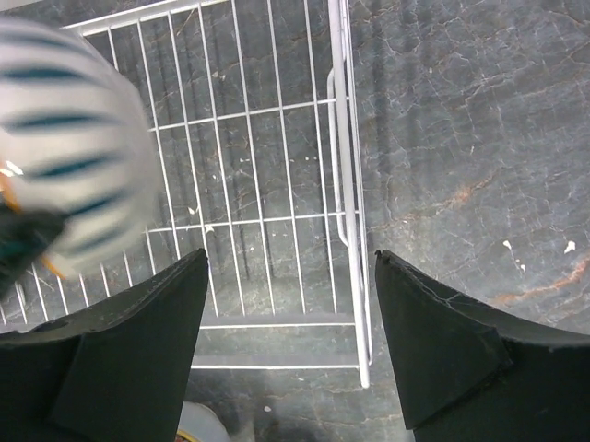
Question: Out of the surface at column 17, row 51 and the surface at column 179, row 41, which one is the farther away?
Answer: the surface at column 179, row 41

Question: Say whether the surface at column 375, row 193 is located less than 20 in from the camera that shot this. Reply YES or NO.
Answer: YES

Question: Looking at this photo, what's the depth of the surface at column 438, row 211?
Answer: about 12.1 in

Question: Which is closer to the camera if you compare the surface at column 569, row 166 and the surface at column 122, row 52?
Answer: the surface at column 569, row 166

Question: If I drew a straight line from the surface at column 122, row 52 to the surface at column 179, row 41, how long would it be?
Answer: about 2.3 in

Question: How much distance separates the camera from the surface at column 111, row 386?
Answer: about 2.8 in

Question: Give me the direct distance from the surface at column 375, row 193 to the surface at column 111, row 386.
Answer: about 10.7 in

